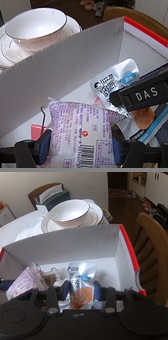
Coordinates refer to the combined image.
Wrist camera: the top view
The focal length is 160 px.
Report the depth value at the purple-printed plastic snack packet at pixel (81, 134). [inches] 4.7 inches from the camera.
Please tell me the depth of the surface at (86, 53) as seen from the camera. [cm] Estimated at 24.5 centimeters.
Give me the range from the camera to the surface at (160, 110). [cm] 18.5 centimeters or so.
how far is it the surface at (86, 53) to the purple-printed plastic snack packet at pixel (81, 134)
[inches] About 5.9 inches, straight-line.
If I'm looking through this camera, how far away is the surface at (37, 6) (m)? Close to 2.260 meters.
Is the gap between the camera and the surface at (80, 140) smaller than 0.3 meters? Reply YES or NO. YES.
